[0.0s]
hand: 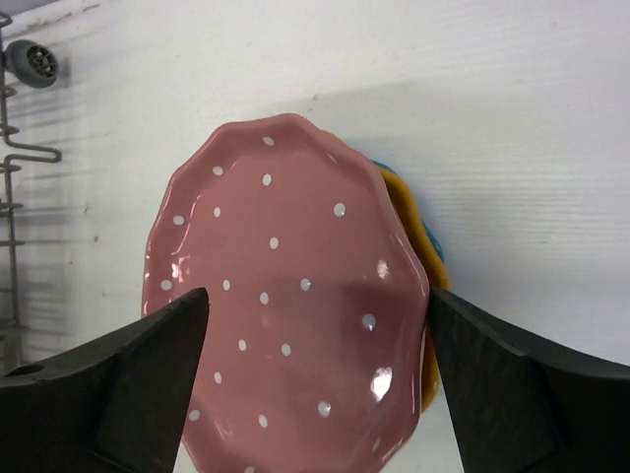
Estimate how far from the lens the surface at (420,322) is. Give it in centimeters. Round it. 14
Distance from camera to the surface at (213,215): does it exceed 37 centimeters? no
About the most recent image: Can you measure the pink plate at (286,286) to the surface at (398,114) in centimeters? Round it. 12
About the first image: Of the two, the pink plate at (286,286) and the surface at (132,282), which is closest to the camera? pink plate at (286,286)
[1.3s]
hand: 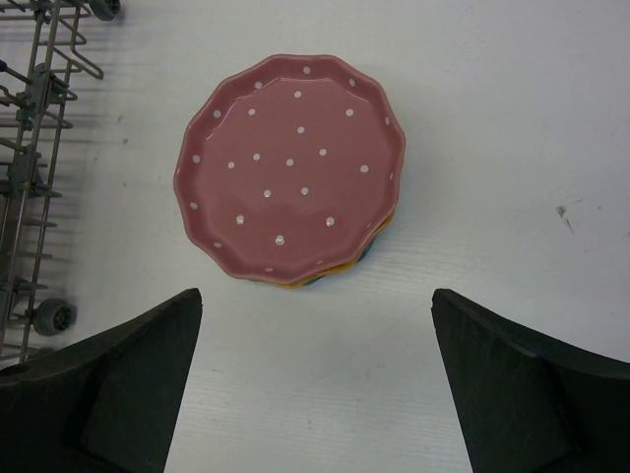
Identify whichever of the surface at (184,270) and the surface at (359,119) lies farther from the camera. surface at (184,270)
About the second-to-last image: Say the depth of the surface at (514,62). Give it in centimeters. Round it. 20
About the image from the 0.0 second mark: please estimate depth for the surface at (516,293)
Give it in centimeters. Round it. 21
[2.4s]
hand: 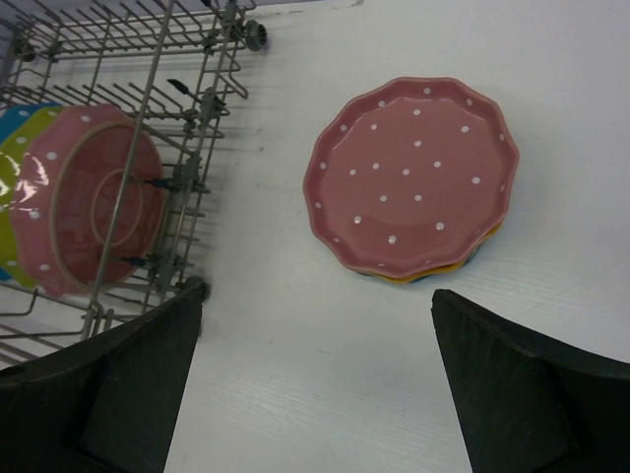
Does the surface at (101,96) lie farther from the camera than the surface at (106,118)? yes
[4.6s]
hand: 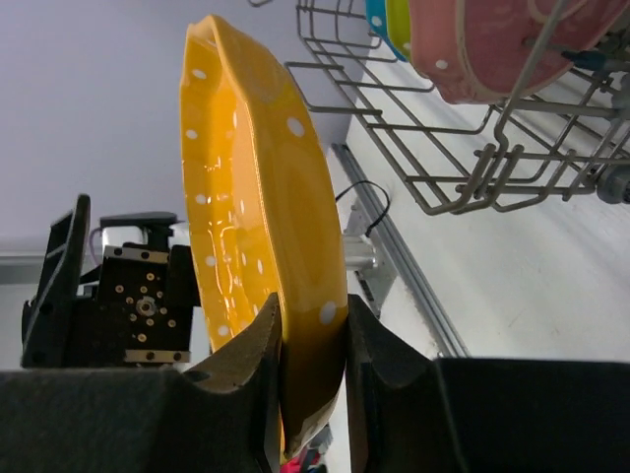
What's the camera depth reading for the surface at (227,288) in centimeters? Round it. 26
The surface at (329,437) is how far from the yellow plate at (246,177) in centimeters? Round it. 86
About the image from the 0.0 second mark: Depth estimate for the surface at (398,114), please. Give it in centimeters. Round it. 23
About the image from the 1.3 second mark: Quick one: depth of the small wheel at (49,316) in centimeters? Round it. 35
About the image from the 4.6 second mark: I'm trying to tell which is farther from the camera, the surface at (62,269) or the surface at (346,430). surface at (346,430)
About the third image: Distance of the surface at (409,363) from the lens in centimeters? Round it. 37
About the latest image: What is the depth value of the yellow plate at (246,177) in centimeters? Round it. 23
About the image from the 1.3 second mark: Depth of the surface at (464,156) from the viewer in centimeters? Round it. 35
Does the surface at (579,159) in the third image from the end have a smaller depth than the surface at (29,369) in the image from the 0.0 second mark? no
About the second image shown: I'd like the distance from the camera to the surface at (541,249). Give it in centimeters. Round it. 33
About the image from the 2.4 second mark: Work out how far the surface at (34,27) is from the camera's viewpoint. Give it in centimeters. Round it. 62
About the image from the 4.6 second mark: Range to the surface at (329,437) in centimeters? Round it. 92
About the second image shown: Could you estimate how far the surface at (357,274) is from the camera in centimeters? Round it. 35
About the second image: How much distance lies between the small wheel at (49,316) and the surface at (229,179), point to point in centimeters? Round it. 21
